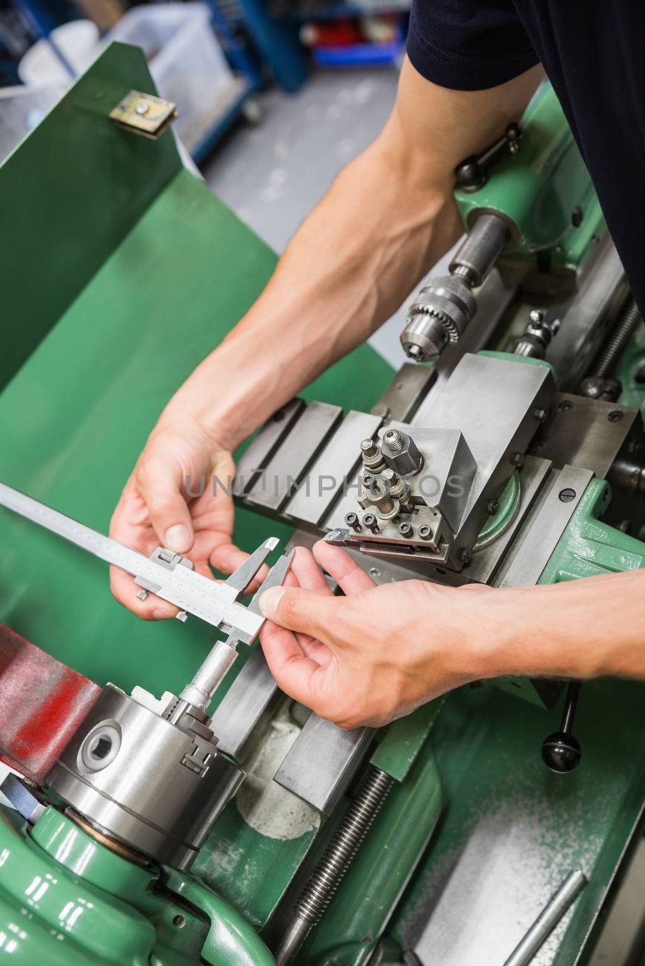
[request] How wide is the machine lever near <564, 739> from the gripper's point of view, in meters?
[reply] About 0.027 meters across.
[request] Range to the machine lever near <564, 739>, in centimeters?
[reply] Its depth is about 110.6 centimeters.
